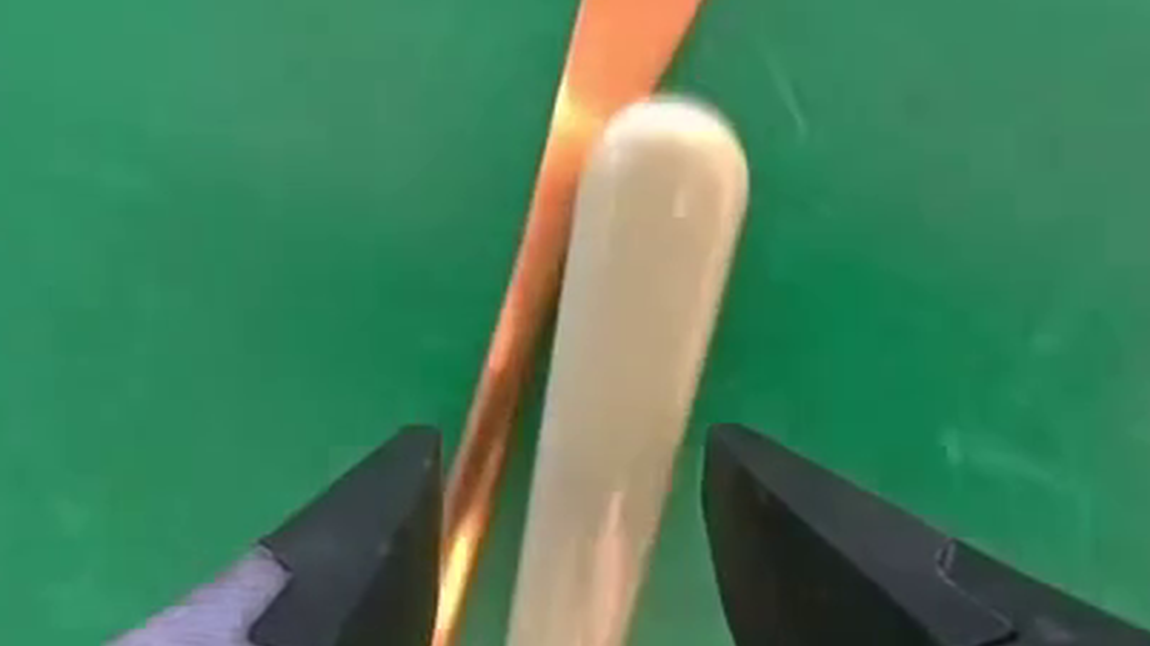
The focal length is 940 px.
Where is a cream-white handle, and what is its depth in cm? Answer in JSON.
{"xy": [662, 201], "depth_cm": 10.6}
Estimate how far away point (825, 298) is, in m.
0.12
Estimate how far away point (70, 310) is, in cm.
13.3
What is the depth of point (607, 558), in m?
0.12
